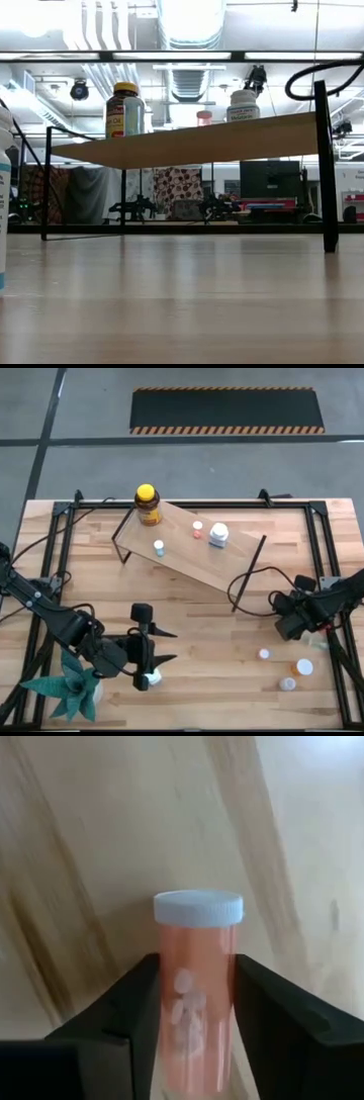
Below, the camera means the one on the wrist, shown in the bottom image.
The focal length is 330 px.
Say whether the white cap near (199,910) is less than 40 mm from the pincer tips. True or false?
true
